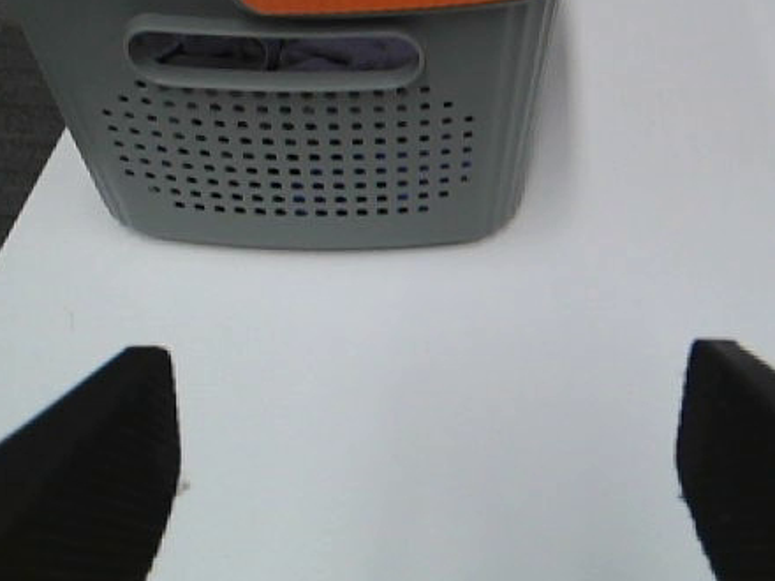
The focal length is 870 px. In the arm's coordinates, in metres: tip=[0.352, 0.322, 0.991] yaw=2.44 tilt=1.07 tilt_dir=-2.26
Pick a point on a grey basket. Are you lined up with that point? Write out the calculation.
Grey basket: at (307, 154)
Spot straight below the gripper: below the image
Gap right in the image: about -0.054 m
Gap up in the image: about 0.214 m
Image right, in the arm's axes = (cos(yaw), sin(yaw)) = (cos(2.44), sin(2.44)) = (-0.764, 0.645)
Image up, in the arm's axes = (-sin(yaw), cos(yaw)) = (-0.645, -0.764)
Move = gap right * image right + gap up * image up = -0.054 * (-0.764, 0.645) + 0.214 * (-0.645, -0.764) = (-0.097, -0.198) m
Target = tip + move = (0.352, 0.322) + (-0.097, -0.198) = (0.255, 0.124) m
Distance to move = sqrt((-0.097)^2 + (-0.198)^2) = 0.220 m
Lined up (within 0.02 m)? 0.220 >= 0.02, so no
